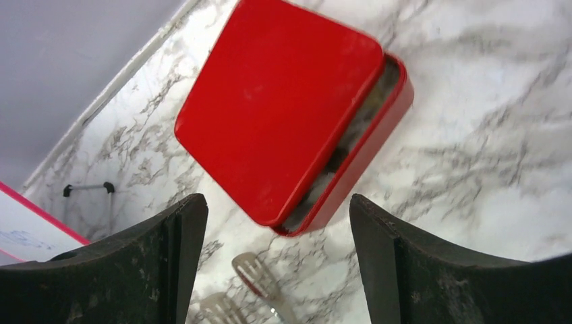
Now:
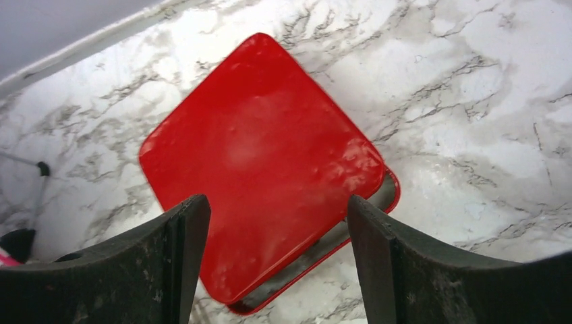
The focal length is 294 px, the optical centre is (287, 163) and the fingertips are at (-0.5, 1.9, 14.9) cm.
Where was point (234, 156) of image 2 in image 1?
[250, 96]
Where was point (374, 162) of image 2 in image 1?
[372, 45]
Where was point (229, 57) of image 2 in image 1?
[228, 22]
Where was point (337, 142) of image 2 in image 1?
[334, 44]
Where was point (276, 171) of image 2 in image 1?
[288, 93]
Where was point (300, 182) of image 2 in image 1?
[309, 93]
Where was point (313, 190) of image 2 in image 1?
[323, 94]
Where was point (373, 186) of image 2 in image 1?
[376, 65]
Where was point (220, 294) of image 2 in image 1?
[266, 217]
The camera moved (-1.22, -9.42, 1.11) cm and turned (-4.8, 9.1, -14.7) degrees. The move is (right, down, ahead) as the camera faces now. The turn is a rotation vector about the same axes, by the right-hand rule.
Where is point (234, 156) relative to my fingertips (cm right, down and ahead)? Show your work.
In image 1: (250, 96)
Lens distortion: small
With the camera's turn undone = (250, 96) rotated by (4.8, -9.1, 14.7) degrees = (223, 54)
Disparity in y = 54 − 156 = -102 px
Pixels from centre = 54 − 163 = -109 px
Depth = (focal length × move down − pixels from centre × move ahead) / disparity = (294 × (-9.42) − (-109) × 1.11) / (-102) = (-2769.48 − (-120.99)) / (-102) = -2648.49 / (-102) = 26.0 cm
Right of the camera = (x − centre x) × depth / focal length = (234 − 287) × 26.0 / 294 = -4.7 cm
Down from the camera = (y − centre y) × depth / focal length = (156 − 163) × 26.0 / 294 = -0.6 cm
Offset = (right, down, depth) − fingertips = (-4.7, -0.6, 26.0) − (-0.5, 1.9, 14.9) = (-4.2, -2.5, 11.1) cm
Between the fingers? no
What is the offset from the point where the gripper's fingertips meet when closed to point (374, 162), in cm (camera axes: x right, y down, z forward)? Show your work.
In image 1: (372, 45)
Lens distortion: small
With the camera's turn undone = (372, 45) rotated by (4.8, -9.1, 14.7) degrees = (355, 41)
Disparity in y = 41 − 162 = -121 px
Pixels from centre = 41 − 163 = -122 px
Depth = (focal length × move down − pixels from centre × move ahead) / disparity = (294 × (-9.42) − (-122) × 1.11) / (-121) = (-2769.48 − (-135.42)) / (-121) = -2634.06 / (-121) = 21.8 cm
Right of the camera = (x − centre x) × depth / focal length = (374 − 287) × 21.8 / 294 = 6.5 cm
Down from the camera = (y − centre y) × depth / focal length = (162 − 163) × 21.8 / 294 = -0.1 cm
Offset = (right, down, depth) − fingertips = (6.5, -0.1, 21.8) − (-0.5, 1.9, 14.9) = (7.0, -2.0, 6.9) cm
Between the fingers? no
